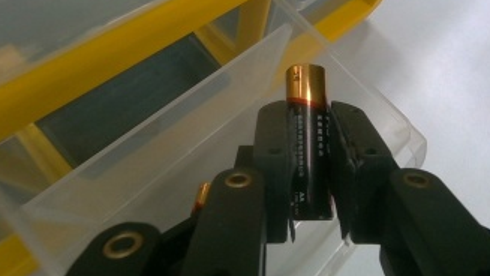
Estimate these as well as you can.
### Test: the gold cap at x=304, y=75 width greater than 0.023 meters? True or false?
false

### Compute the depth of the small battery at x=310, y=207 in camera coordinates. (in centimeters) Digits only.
8.7

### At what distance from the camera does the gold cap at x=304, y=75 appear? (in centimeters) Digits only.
9.4

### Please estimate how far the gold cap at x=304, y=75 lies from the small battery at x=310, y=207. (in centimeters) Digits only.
3.7

